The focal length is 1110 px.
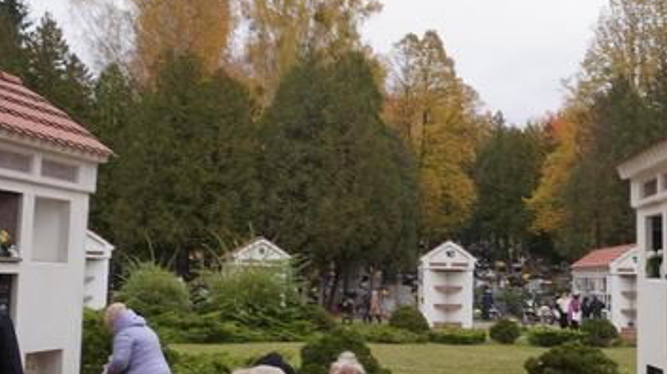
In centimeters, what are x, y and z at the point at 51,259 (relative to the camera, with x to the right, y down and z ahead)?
(-301, 78, 1219)

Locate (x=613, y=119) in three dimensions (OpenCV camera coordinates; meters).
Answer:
(12.04, -2.88, 46.90)

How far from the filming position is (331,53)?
48.2 m

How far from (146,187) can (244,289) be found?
1072cm

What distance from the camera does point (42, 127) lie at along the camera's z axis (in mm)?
11522

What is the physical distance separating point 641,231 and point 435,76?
143 ft

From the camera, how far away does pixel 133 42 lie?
160 feet

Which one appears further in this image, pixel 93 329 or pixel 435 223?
pixel 435 223

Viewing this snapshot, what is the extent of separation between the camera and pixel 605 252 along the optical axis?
40.4m

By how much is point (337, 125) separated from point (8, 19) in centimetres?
1581

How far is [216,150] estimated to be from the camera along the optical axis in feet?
144

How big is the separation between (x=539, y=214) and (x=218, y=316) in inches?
1089

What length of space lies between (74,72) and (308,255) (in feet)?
41.4

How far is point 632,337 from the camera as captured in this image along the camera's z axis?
3495 cm

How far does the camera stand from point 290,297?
34.2m

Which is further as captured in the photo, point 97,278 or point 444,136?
point 444,136

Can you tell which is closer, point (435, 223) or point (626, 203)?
point (626, 203)

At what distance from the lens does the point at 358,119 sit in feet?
150

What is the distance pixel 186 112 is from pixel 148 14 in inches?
226

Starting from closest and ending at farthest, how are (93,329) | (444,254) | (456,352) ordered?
(93,329), (456,352), (444,254)

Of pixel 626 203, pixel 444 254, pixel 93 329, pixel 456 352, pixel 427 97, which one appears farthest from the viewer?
pixel 427 97

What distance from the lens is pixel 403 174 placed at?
49038 mm

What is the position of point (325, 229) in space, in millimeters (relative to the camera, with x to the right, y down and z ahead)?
(-286, 1691, 44388)
